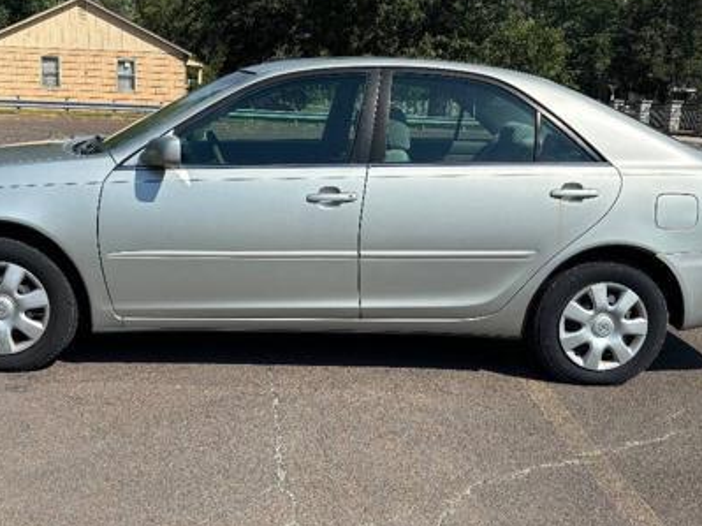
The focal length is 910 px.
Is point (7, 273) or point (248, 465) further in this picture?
point (7, 273)

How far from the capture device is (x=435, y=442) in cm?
402

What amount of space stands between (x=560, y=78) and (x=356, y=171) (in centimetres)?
4057

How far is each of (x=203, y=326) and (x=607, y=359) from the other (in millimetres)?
2127

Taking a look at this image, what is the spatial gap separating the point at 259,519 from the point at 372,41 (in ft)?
120

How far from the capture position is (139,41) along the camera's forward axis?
3876 cm

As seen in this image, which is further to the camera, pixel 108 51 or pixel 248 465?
pixel 108 51

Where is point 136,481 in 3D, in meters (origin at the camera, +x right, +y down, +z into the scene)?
(-0.84, 0.85, 3.47)

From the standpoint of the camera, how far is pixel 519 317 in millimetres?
4802

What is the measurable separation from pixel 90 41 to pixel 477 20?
1649 cm

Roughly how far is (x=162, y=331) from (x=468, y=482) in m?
2.17

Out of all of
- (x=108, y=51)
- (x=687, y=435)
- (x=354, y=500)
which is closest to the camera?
(x=354, y=500)

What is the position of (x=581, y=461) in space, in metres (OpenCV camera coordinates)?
(0.98, 0.85, 3.92)

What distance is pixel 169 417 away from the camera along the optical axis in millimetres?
4099

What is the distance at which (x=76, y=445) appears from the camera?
148 inches

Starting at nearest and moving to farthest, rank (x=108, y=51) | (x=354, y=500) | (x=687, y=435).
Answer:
(x=354, y=500) < (x=687, y=435) < (x=108, y=51)

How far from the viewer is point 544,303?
476 cm

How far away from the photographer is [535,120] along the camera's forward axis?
187 inches

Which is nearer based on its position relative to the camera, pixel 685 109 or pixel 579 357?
pixel 579 357

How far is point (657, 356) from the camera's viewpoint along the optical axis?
529cm

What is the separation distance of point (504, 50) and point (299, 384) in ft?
118

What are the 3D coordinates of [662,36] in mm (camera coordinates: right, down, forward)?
(23086, -16846, 69124)

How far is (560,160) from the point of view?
4723 millimetres
